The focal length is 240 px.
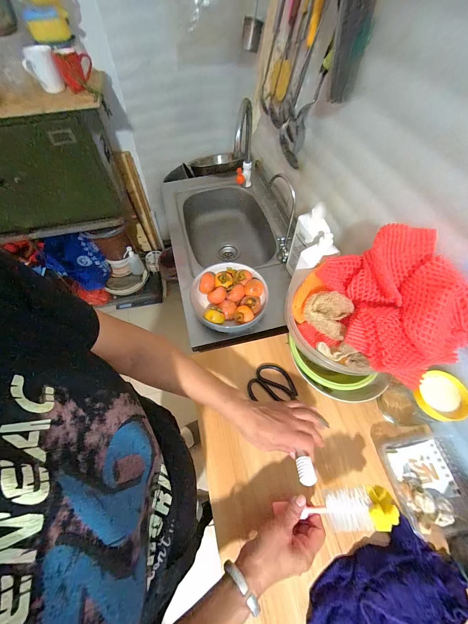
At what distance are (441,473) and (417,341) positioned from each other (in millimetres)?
284

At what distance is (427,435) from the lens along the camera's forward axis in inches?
18.64

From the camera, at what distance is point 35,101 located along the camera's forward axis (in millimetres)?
680

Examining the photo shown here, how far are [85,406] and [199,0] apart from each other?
0.711m

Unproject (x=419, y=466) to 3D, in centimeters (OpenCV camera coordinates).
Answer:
(34.6, 29.1, 45.4)

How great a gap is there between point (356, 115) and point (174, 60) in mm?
528

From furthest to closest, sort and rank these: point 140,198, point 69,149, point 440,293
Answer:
point 140,198 → point 69,149 → point 440,293

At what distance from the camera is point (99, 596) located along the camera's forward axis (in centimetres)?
15.6

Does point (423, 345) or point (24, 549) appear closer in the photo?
point (24, 549)

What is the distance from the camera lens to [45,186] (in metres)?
0.785

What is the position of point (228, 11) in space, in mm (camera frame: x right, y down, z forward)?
(-14, -608, 484)

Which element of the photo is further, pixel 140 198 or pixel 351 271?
pixel 140 198

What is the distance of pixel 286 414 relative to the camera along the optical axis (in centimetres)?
42.3

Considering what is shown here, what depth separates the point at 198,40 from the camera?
0.565 meters

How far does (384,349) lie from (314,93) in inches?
20.98

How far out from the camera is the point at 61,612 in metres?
0.137

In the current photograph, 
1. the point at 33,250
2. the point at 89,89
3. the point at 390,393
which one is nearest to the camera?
the point at 390,393

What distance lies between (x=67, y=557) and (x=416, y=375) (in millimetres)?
483

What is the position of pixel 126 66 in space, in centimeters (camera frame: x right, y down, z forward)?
(-32.2, -72.8, 69.6)

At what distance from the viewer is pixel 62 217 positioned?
2.824 feet

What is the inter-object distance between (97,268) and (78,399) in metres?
1.293

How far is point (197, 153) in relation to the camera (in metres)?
1.099

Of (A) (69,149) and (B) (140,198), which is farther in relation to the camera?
(B) (140,198)
